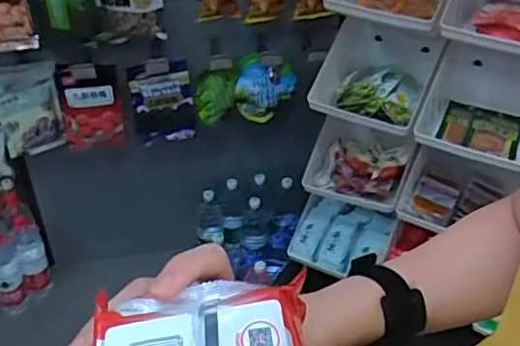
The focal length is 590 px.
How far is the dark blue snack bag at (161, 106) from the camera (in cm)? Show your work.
Edge pixels: (155, 59), (169, 141)
Real size ≈ 22.8 cm
Size in pixels = √((169 − 155)² + (141 − 59)²) = 83 px
Distance = focal length × real size ÷ size in pixels = 590 × 22.8 ÷ 83 = 162.1 cm
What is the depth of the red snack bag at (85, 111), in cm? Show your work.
Edge pixels: (84, 63), (98, 144)
Real size ≈ 21.7 cm
Size in pixels = √((98 − 84)² + (144 − 63)²) = 82 px
Distance = focal length × real size ÷ size in pixels = 590 × 21.7 ÷ 82 = 156.1 cm
